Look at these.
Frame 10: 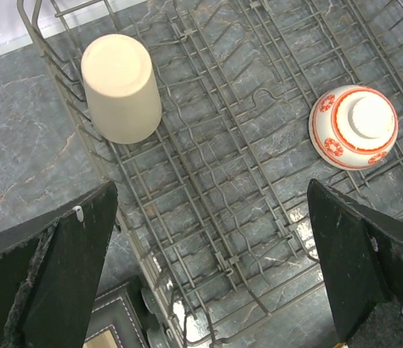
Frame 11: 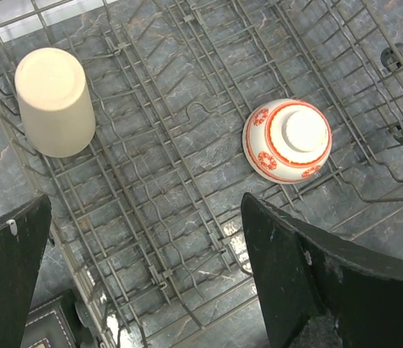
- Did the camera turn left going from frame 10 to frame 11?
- no
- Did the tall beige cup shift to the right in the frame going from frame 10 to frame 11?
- no
